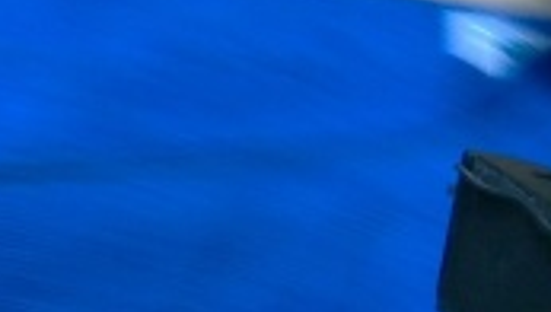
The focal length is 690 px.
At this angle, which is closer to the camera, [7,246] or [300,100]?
[7,246]

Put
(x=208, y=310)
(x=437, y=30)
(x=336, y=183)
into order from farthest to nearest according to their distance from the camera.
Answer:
(x=437, y=30) > (x=336, y=183) > (x=208, y=310)

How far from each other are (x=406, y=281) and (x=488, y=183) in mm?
76

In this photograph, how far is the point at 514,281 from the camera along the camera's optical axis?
0.297 feet

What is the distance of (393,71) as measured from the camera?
0.657 ft

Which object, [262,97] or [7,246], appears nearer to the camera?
[7,246]

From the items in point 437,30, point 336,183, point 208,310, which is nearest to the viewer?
point 208,310

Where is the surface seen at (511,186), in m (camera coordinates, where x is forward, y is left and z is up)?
(0.092, -0.028, -0.004)

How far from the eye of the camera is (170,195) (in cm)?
17.2

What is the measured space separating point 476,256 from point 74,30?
14.4cm

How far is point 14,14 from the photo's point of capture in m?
0.204

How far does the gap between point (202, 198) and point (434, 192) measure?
0.189ft

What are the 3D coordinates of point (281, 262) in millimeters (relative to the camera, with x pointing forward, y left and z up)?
(165, -1, -25)

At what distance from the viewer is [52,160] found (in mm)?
176

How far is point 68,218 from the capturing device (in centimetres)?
16.6

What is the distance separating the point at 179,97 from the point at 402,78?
0.061m

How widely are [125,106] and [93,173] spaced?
0.024m

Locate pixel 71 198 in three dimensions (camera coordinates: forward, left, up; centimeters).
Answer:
(16.8, 5.1, -1.1)

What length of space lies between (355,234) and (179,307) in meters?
0.046

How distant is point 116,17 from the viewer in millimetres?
205

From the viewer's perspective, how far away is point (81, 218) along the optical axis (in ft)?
0.544

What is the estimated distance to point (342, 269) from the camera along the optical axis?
0.545ft

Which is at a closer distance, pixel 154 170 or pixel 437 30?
pixel 154 170
